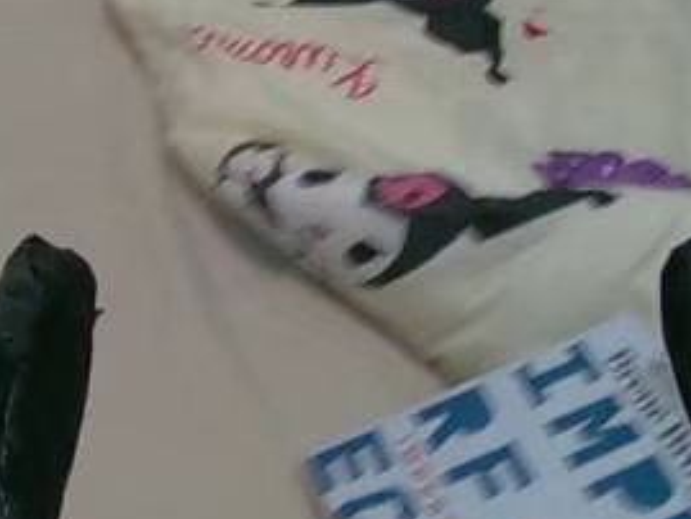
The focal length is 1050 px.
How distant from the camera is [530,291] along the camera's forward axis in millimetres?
596

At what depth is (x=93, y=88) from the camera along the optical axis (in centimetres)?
82.3

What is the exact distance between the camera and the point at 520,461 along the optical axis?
21.66 inches

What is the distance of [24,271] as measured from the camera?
9.7 centimetres

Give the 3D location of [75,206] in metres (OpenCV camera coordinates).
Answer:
(-0.186, -0.037, 0.715)

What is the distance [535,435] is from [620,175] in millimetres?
243

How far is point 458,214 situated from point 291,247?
11.1cm

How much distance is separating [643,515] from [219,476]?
21.4cm

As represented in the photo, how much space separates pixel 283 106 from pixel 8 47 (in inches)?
10.95

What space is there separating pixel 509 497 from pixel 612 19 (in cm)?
50.0

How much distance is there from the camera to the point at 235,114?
0.73m

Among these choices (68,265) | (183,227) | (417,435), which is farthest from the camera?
(183,227)

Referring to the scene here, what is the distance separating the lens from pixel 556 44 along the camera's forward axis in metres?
0.86

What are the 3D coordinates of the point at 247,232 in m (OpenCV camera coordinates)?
(-0.066, -0.019, 0.712)

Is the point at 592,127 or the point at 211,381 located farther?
the point at 592,127

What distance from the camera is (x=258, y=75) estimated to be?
75.8cm

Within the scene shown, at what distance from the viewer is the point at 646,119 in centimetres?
79.1

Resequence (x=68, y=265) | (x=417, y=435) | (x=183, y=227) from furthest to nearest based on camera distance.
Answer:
(x=183, y=227), (x=417, y=435), (x=68, y=265)

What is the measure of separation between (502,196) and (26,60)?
1.431 feet

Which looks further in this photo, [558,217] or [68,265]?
[558,217]

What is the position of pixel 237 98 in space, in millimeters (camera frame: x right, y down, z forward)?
(-77, -114, 738)

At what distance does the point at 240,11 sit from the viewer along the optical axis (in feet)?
2.72

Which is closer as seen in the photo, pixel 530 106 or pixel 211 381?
pixel 211 381
